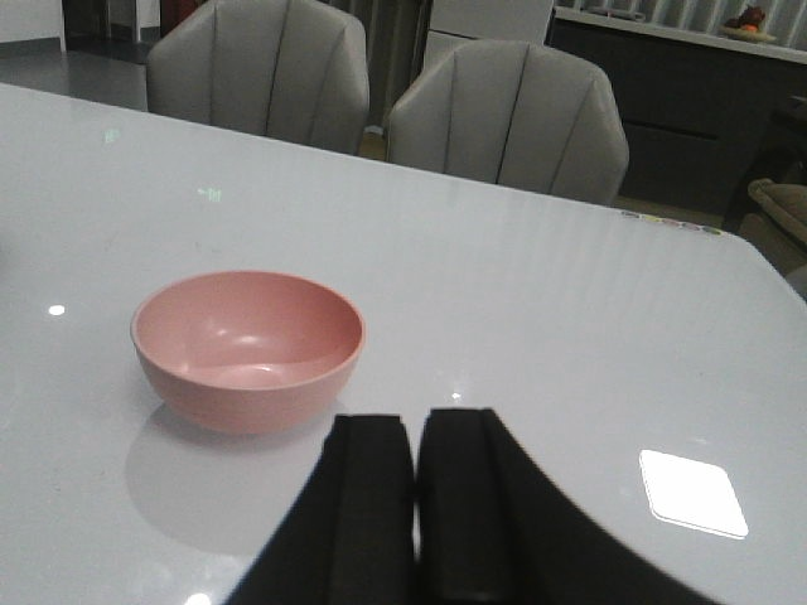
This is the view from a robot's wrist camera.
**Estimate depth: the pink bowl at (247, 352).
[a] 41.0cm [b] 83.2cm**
[a]

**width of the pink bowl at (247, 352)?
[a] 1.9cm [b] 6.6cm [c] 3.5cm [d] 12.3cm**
[d]

